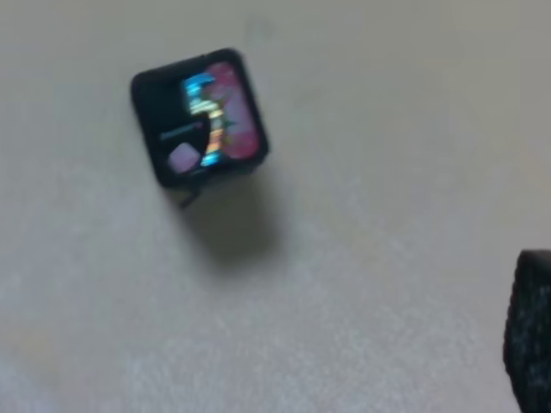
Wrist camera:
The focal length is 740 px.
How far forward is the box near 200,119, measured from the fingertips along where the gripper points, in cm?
13.6
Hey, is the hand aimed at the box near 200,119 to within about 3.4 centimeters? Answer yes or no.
Yes.
